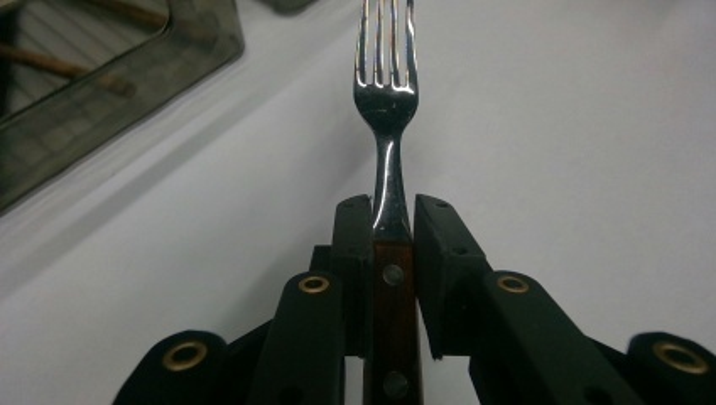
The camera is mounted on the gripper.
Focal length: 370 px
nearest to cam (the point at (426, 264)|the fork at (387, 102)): the point at (426, 264)
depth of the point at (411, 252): 93 mm
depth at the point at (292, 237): 144 mm
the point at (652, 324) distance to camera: 135 mm
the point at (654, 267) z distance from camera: 146 mm
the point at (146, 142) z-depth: 162 mm
